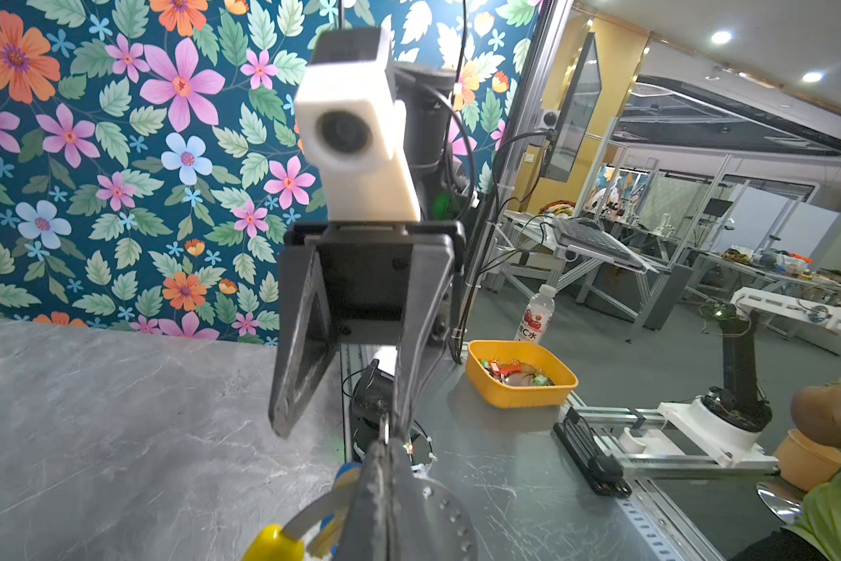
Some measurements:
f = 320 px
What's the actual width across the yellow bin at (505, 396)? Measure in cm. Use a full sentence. To fit around the yellow bin at (505, 396), the fingers should spread 25.7 cm.
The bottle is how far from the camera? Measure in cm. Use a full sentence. The camera is separated from the bottle by 88.1 cm.
